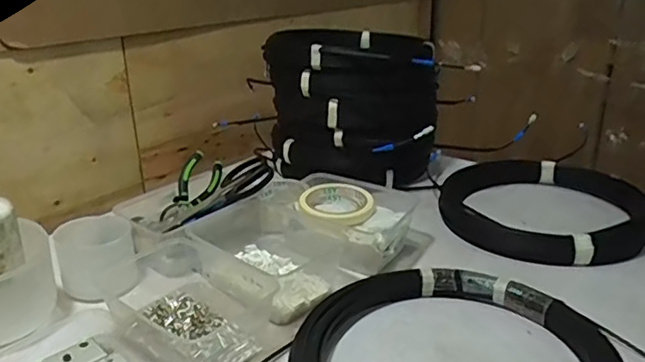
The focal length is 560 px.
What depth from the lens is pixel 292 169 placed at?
0.931m

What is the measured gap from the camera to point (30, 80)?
2.755ft

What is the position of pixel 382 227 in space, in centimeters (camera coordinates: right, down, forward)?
(7.5, 5.8, 69.5)

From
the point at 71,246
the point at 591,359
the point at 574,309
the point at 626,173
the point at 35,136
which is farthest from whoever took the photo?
the point at 626,173

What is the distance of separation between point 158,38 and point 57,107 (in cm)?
21.4

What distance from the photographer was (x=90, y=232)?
0.665 metres

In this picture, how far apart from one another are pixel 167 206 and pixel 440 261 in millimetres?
373

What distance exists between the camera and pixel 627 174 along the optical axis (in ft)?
4.898

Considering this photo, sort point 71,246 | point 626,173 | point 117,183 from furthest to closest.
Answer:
point 626,173 > point 117,183 > point 71,246

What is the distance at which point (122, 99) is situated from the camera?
0.966 metres

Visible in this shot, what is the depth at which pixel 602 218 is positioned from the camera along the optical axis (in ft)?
2.804

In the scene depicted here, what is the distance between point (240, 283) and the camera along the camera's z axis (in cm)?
62.0

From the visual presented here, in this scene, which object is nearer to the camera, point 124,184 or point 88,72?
point 88,72

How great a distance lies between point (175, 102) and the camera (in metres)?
1.027

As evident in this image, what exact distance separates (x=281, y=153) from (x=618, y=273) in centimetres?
52.3

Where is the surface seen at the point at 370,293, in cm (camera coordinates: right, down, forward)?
(5.3, 12.4, 61.7)

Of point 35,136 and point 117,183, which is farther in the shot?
point 117,183

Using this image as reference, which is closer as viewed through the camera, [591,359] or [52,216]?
[591,359]

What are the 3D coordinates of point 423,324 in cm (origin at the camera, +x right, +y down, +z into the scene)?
(10.7, 15.2, 58.9)

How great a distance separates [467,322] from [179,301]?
31.7cm

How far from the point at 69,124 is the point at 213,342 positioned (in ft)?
1.706

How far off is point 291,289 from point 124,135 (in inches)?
20.33

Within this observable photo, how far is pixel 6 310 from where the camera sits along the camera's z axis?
57.2 centimetres
